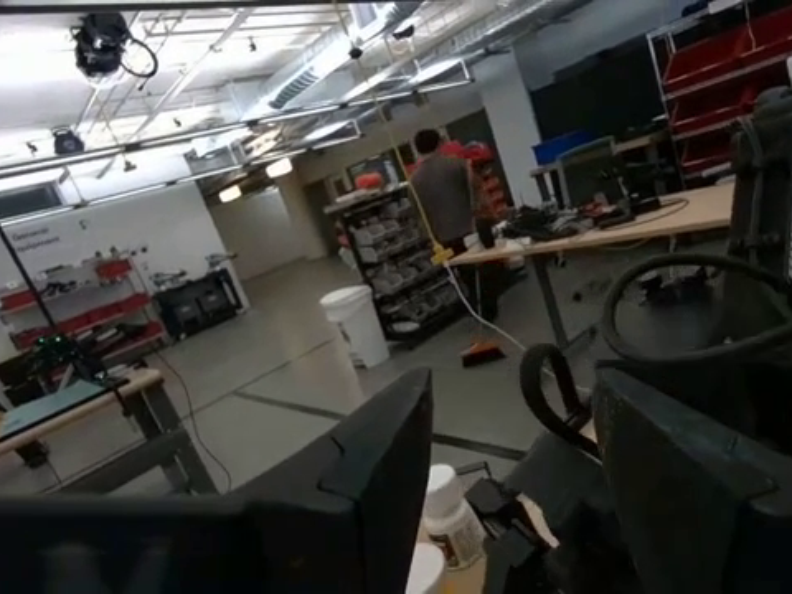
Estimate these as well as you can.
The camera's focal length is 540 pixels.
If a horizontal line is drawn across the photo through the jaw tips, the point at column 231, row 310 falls above it.
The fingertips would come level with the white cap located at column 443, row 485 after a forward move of 8 in.
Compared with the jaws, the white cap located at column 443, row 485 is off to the left.
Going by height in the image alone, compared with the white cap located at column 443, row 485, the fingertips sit higher.
